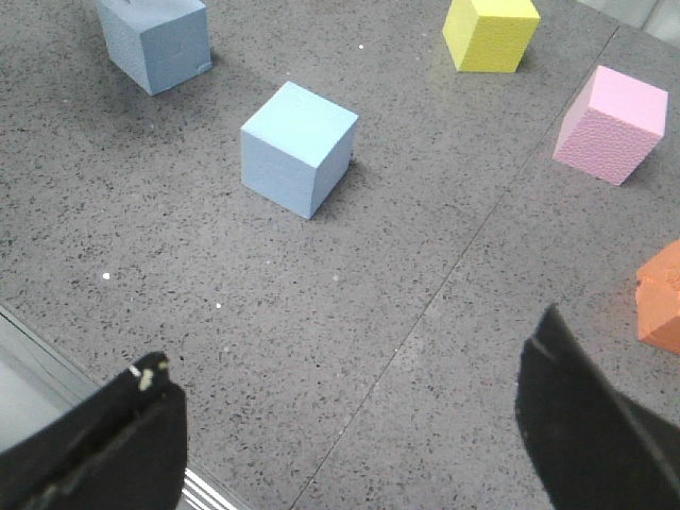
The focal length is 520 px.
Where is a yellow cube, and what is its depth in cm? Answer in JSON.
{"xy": [487, 32], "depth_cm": 47.6}
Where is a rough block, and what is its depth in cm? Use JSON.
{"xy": [614, 121], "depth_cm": 41.0}
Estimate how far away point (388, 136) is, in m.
0.446
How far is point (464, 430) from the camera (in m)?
0.313
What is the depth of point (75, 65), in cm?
44.1
